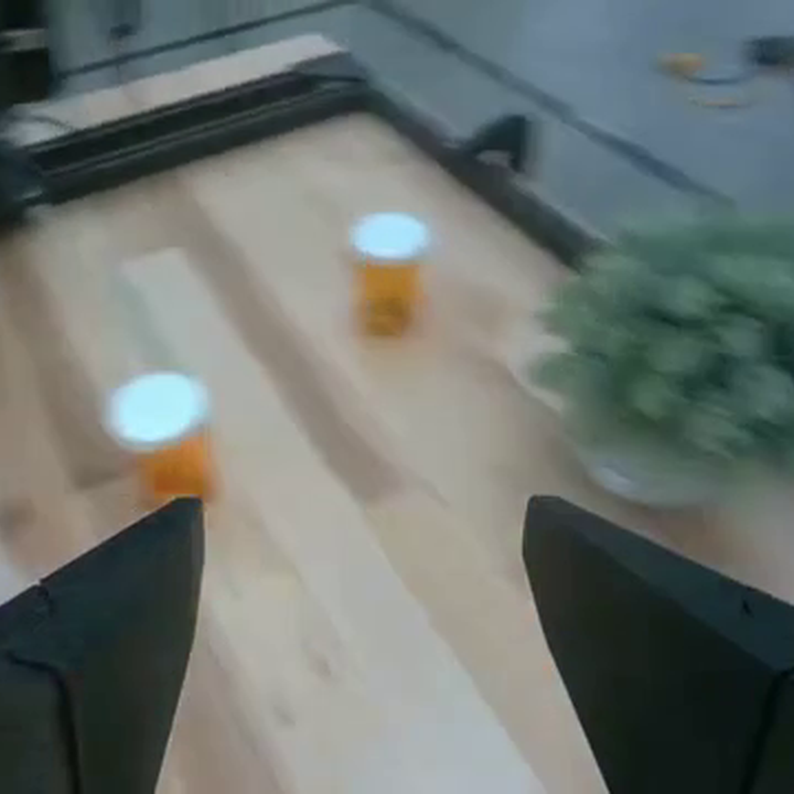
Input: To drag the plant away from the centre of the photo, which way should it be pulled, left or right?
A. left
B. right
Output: B. right
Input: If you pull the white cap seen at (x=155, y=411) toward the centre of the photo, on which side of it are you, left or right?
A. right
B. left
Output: A. right
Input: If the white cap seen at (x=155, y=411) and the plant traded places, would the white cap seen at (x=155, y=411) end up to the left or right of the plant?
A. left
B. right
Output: B. right
